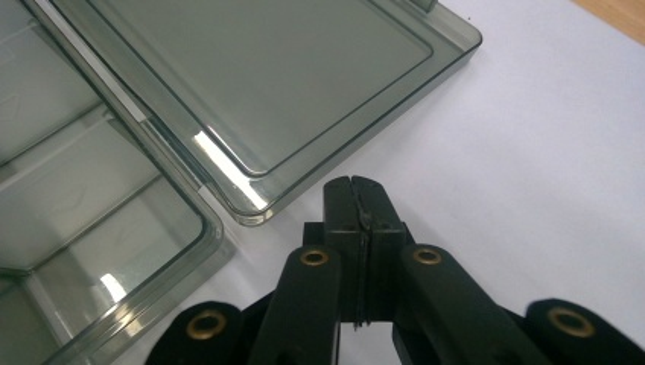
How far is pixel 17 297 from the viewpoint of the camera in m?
0.12

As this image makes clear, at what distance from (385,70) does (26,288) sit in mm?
167

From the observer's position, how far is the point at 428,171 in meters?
0.14

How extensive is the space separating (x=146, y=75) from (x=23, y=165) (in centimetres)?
6.2

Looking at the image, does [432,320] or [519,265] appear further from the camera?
[519,265]

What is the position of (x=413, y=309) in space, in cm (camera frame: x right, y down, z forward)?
(1.8, 2.5, 6.6)

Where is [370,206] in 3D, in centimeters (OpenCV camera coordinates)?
(1.3, 0.6, 8.7)

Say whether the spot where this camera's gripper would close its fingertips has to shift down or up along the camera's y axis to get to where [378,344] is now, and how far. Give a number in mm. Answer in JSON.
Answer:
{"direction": "down", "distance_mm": 50}

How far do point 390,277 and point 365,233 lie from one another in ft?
0.04

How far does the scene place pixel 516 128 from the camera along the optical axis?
0.14 meters

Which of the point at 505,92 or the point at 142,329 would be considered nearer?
the point at 142,329

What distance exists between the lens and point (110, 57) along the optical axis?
0.500ft

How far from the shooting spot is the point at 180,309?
4.69 inches

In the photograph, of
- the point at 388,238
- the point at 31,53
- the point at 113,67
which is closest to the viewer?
the point at 388,238

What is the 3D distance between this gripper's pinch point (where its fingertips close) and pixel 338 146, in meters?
0.04

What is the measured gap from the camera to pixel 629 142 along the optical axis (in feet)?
0.47

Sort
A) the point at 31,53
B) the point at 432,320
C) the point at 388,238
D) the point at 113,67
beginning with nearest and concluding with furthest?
the point at 432,320, the point at 388,238, the point at 31,53, the point at 113,67

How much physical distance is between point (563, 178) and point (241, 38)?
0.516 feet

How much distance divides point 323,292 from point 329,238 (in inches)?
0.70

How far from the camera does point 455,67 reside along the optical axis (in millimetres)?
153

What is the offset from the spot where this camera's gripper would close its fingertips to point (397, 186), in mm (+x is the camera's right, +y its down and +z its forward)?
(22, -5, 23)

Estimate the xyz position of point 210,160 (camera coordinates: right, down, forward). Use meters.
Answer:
(-0.046, -0.009, 0.135)

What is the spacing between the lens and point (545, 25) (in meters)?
0.17

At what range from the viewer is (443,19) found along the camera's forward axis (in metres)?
0.17

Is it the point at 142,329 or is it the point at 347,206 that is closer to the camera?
the point at 347,206

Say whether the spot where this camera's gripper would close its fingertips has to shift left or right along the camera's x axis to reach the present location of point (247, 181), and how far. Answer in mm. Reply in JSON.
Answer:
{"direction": "left", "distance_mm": 39}

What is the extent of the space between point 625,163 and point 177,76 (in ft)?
0.65
